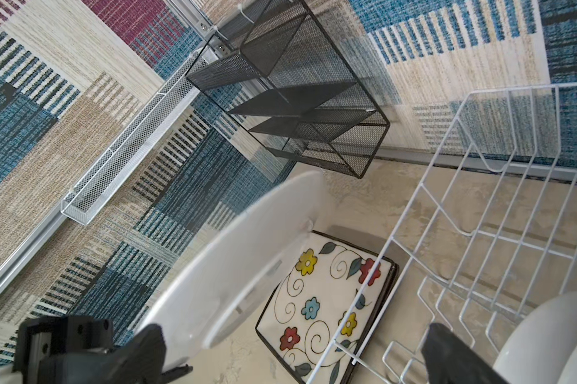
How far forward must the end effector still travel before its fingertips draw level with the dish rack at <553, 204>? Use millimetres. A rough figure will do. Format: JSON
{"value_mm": 265}
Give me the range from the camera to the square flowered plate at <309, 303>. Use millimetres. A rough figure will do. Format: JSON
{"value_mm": 503}
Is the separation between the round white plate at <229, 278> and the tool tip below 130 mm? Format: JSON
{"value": true}
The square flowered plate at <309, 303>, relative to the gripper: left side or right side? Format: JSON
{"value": "right"}
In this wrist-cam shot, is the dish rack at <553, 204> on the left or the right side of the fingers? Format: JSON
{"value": "right"}
